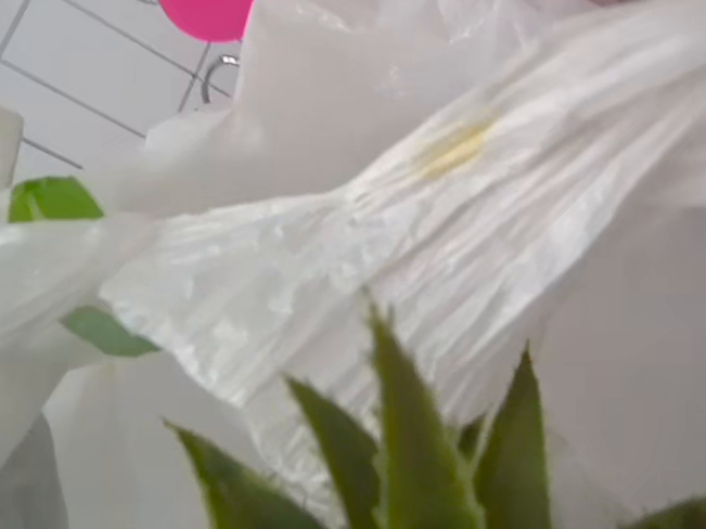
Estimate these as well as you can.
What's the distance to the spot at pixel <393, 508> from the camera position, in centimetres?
7.2
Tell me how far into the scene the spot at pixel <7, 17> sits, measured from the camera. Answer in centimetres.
72.2
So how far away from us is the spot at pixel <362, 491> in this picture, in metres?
0.083
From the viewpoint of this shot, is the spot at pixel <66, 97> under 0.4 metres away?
Nope
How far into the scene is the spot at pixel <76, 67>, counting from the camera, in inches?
29.5
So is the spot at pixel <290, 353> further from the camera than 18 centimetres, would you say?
Nope
